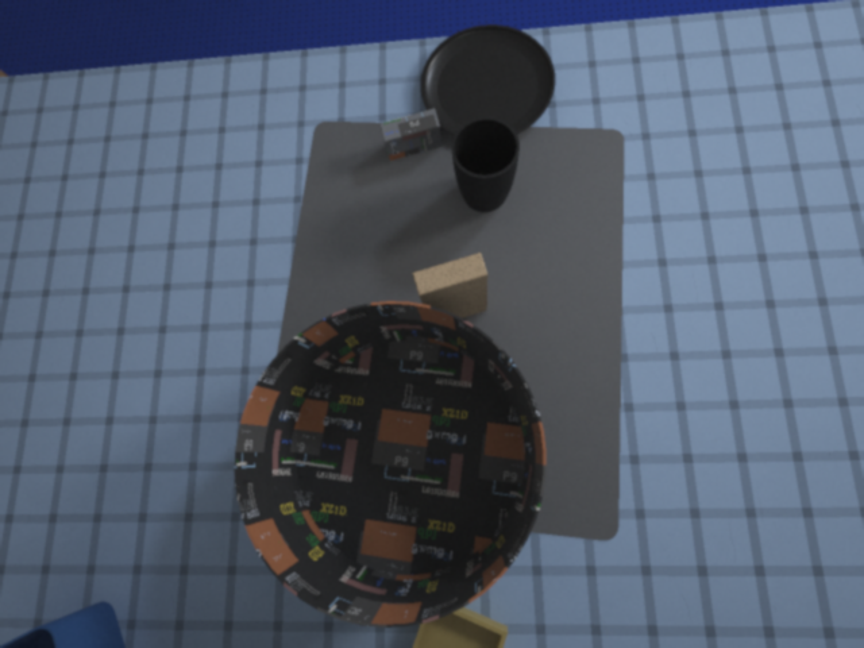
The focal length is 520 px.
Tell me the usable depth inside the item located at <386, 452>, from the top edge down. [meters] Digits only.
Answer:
0.104
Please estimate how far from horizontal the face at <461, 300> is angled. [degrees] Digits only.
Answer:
90
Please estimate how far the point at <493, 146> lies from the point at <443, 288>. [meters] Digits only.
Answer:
0.177
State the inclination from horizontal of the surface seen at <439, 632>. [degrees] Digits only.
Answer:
0
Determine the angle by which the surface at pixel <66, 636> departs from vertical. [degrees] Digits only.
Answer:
0
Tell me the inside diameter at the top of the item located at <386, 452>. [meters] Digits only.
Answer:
0.221
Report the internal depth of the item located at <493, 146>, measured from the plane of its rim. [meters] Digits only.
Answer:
0.079
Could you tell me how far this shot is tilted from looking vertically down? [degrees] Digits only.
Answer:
15
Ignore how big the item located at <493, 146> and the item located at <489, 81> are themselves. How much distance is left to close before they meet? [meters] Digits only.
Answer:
0.026
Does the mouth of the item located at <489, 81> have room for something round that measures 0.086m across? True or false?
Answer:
true
